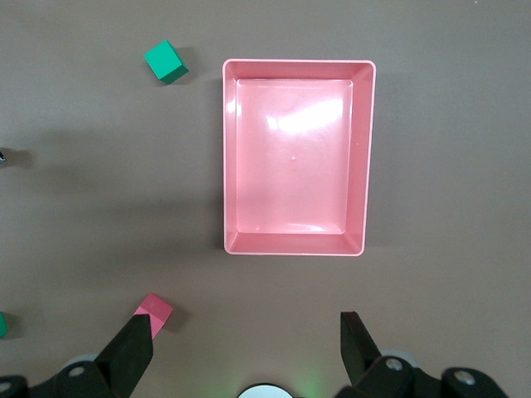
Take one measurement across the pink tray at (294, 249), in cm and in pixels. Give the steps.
Real size ≈ 32.3 cm
Edges: (296, 254), (299, 60)
Size in pixels = √((299 − 296)² + (254 − 60)²) = 194 px
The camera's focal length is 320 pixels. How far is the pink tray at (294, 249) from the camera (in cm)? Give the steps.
Depth = focal length × real size / size in pixels = 320 × 32.3 / 194 = 53.3 cm
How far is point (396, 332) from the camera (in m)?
0.689
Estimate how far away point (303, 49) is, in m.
0.585
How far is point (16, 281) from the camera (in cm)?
68.1
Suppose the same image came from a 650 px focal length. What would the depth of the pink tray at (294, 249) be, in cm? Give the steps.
Depth = focal length × real size / size in pixels = 650 × 32.3 / 194 = 108.2 cm
